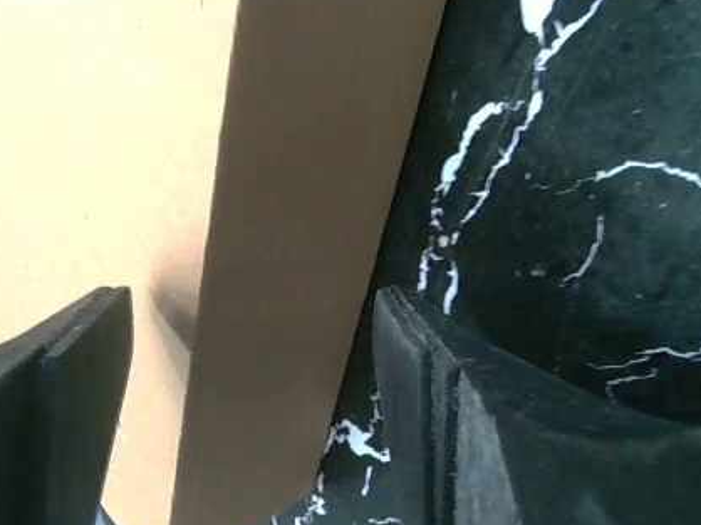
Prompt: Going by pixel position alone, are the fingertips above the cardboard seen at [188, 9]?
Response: no

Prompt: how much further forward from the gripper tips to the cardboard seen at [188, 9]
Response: 0.030 m

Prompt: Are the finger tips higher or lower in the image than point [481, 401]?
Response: higher

